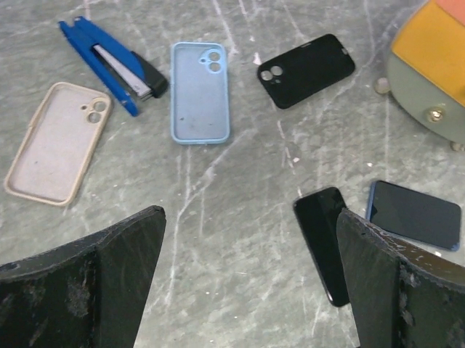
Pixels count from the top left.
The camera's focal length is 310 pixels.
1. Should a rope on the black phone be pulled leftwards to centre it in the frame?
1) no 2) yes
2
2. Viewing the camera frame correctly, on which side of the gripper is the black phone, left or right?
1) right 2) left
1
3. Which way should the beige case near [57, 141] be pushed to move it toward the middle of the photo, right or left?
1) right 2) left
1
